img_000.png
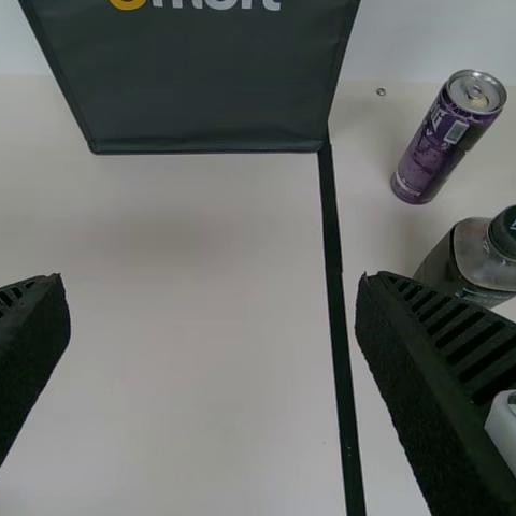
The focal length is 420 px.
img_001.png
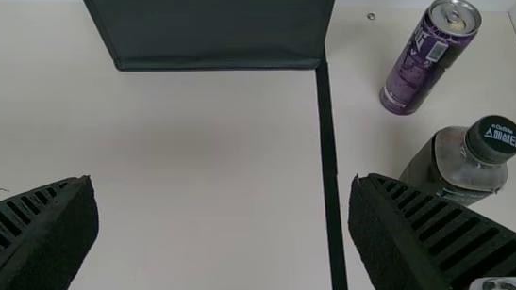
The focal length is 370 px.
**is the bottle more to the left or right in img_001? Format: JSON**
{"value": "right"}

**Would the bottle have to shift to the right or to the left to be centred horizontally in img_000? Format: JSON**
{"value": "left"}

